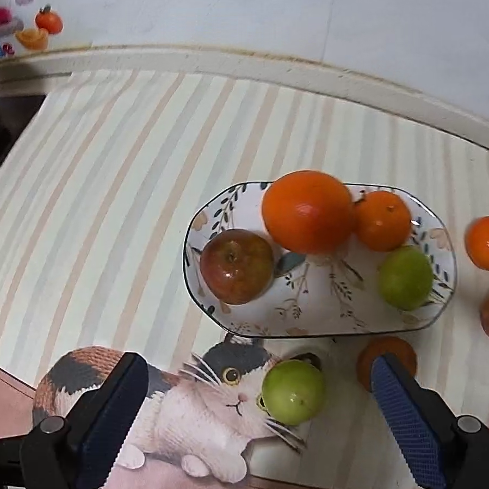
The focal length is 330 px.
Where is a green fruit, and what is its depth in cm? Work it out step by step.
Pixel: (293, 387)
Opposite edges: (261, 392), (325, 392)
Apparent size = 325 − 261 = 64 px
Physical size ≈ 5.0 cm
Distance from the camera = focal length × physical size / apparent size = 330 × 5.0 / 64 = 25.8 cm
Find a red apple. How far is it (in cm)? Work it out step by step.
Pixel: (235, 264)
Opposite edges: (207, 286), (268, 243)
Apparent size = √((268 − 207)² + (286 − 243)²) = 75 px
Physical size ≈ 6.2 cm
Distance from the camera = focal length × physical size / apparent size = 330 × 6.2 / 75 = 27.3 cm
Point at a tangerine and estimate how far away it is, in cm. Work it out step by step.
Pixel: (308, 212)
Opposite edges: (261, 212), (354, 212)
Apparent size = 354 − 261 = 93 px
Physical size ≈ 8.0 cm
Distance from the camera = focal length × physical size / apparent size = 330 × 8.0 / 93 = 28.4 cm
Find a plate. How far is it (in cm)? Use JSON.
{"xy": [317, 296], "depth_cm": 31.4}
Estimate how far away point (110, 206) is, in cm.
35.4
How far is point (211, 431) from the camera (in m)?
0.27
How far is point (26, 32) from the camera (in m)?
0.37
